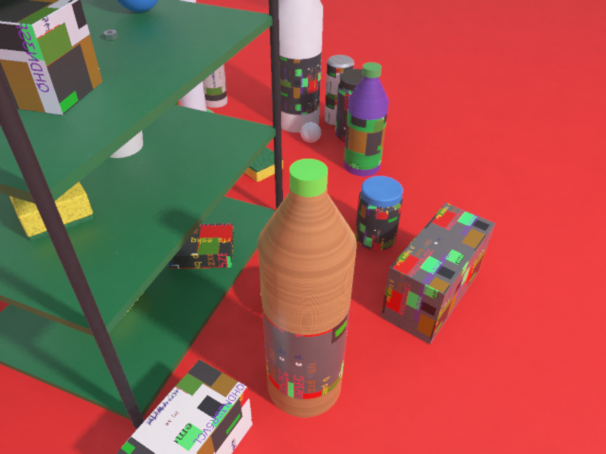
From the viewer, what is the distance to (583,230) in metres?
0.816

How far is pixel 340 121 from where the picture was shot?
978 mm

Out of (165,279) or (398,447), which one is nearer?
(398,447)

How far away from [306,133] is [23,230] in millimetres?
556

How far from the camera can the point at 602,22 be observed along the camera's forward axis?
1.514 meters

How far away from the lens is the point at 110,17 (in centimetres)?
60.9

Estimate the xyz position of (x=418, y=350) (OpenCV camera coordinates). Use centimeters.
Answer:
(14.6, 15.7, 64.3)

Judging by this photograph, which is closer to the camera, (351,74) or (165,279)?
(165,279)

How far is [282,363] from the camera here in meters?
0.514

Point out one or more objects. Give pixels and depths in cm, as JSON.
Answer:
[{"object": "box", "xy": [436, 271], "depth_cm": 60.9}]

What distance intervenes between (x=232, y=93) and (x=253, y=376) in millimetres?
737

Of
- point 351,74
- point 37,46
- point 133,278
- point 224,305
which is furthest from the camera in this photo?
point 351,74

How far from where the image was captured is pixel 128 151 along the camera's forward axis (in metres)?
0.662

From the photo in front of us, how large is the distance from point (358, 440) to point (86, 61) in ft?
1.540

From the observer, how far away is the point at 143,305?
680 millimetres

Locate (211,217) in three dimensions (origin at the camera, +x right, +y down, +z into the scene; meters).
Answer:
(-0.147, -0.016, 0.817)

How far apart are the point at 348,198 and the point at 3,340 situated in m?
0.548

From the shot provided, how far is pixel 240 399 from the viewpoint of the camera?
50.9cm
